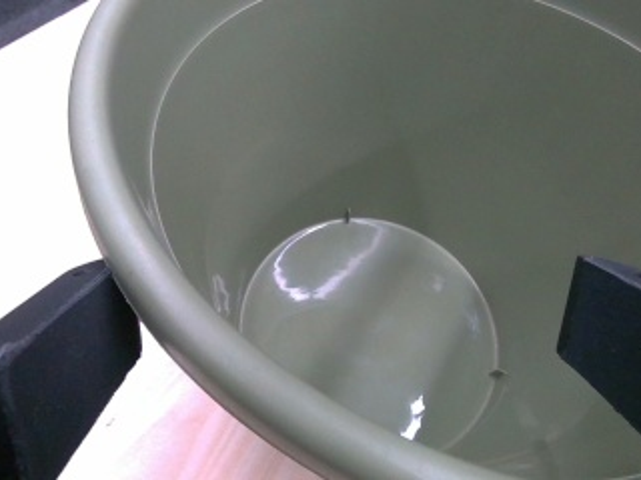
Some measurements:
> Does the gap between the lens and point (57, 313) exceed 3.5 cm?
yes
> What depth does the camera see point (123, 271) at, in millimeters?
72 mm
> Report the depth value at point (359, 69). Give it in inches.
6.9 in
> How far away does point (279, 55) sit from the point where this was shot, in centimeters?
16.1 cm
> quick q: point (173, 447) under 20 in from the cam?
yes
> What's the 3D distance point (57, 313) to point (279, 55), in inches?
5.1 in
